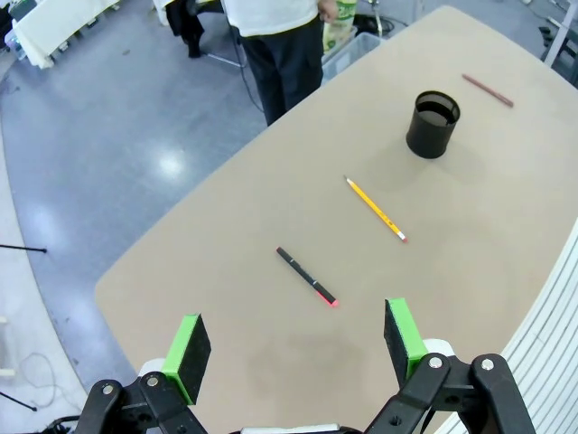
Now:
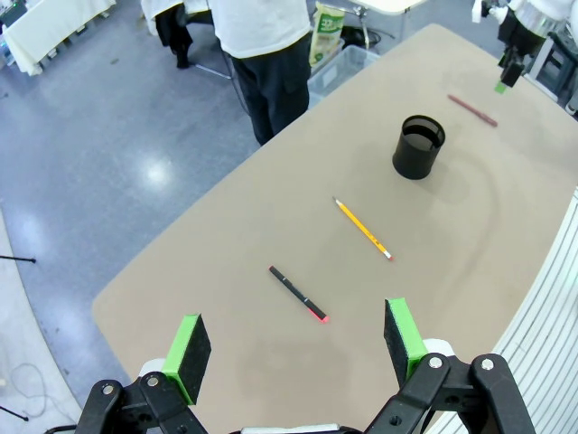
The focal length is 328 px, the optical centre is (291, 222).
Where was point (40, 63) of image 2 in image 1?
[51, 56]
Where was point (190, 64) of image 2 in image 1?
[201, 54]
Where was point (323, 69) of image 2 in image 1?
[336, 56]
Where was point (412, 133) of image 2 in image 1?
[426, 110]
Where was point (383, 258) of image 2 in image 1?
[396, 239]
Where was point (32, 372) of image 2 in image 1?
[42, 361]
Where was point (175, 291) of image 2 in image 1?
[179, 274]
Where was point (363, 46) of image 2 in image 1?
[376, 34]
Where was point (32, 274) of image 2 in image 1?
[43, 264]
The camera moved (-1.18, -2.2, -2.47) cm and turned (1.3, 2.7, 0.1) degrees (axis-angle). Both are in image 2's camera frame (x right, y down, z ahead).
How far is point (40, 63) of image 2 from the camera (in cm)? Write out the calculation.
In image 1: (51, 56)
Lens distortion: too large to triangulate
Depth by eye ≈ 263.5 cm
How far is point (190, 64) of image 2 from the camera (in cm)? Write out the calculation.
In image 1: (201, 54)
Lens distortion: too large to triangulate
Depth by eye ≈ 217.9 cm
